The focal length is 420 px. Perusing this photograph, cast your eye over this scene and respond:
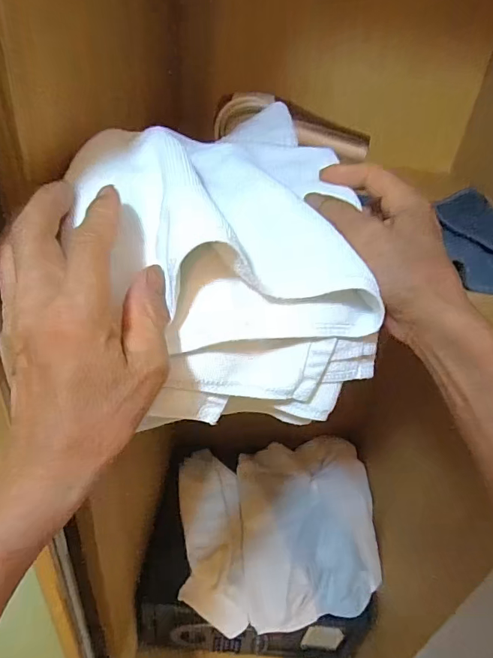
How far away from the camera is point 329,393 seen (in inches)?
11.26

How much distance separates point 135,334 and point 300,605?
723 mm

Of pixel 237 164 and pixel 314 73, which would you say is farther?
pixel 314 73

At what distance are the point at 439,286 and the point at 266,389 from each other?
0.120m

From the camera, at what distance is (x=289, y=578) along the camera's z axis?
0.749m

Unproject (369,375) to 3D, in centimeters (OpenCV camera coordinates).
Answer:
(8.6, 3.3, 29.3)

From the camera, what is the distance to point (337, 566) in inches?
29.34

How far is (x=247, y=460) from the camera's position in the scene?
983 millimetres

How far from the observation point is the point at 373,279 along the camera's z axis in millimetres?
245

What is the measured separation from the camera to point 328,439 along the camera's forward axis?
0.998 metres

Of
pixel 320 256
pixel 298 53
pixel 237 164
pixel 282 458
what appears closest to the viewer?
pixel 320 256

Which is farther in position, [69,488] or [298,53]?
[298,53]

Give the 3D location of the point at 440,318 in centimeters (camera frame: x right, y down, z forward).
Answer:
(11.2, -0.6, 24.2)

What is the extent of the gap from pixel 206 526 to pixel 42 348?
774mm

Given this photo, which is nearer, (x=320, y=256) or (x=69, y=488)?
(x=69, y=488)

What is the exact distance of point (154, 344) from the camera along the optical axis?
0.686 ft

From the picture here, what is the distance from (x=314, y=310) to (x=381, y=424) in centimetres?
75.2

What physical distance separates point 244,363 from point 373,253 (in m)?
0.101

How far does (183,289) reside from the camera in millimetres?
242

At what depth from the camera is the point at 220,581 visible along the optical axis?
0.738 metres

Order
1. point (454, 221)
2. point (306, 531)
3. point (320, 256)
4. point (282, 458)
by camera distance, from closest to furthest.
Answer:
point (320, 256)
point (454, 221)
point (306, 531)
point (282, 458)

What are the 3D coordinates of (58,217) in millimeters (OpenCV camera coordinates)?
(-99, -58, 220)

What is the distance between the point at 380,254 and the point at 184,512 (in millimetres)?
793
